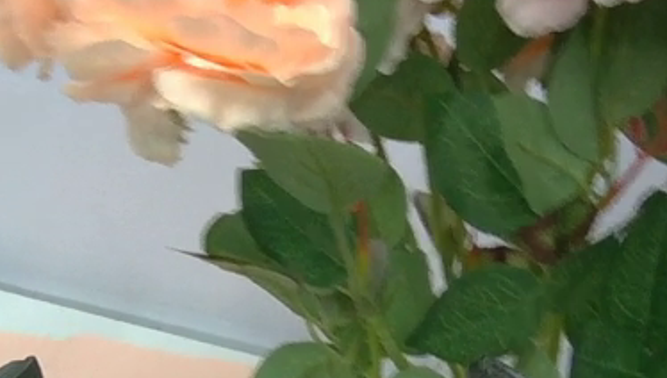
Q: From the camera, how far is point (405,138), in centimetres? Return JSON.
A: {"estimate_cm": 26.2}
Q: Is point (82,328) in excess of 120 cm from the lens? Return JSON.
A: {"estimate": false}
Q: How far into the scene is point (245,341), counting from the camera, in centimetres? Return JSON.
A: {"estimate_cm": 73.6}
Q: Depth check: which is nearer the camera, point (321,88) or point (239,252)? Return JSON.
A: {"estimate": "point (321,88)"}
